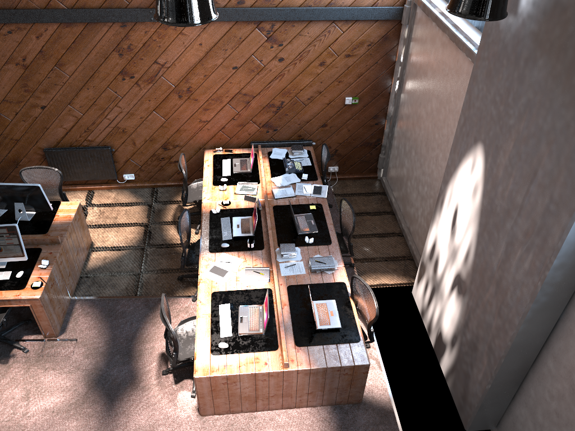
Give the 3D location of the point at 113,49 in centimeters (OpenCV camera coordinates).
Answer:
(-242, -231, 690)

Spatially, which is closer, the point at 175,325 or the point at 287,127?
the point at 175,325

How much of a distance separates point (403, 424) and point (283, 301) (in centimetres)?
181

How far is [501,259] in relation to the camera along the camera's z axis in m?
4.22

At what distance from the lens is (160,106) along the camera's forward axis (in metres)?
7.52

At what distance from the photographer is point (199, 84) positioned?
24.1 feet

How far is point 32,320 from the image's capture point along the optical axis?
20.3ft

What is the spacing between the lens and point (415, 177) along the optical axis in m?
7.11

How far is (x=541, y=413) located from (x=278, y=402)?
2479mm

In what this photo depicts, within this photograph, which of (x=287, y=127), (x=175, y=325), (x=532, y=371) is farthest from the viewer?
(x=287, y=127)

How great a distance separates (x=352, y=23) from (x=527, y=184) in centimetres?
416

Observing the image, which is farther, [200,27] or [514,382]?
[200,27]

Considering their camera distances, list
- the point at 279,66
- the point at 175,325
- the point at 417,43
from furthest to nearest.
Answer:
1. the point at 279,66
2. the point at 417,43
3. the point at 175,325

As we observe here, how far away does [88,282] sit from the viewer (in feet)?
22.0

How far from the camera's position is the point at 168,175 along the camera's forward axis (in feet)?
27.3

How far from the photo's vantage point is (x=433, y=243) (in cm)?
570

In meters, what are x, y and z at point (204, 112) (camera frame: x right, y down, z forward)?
(-1.27, -1.58, 7.65)

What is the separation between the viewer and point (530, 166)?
3.73 meters

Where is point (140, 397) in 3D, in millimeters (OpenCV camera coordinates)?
(-1602, 1980, 5411)

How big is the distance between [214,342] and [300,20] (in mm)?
4459

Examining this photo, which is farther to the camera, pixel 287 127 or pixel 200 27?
pixel 287 127

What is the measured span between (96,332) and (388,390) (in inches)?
139

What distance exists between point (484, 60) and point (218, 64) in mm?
4012
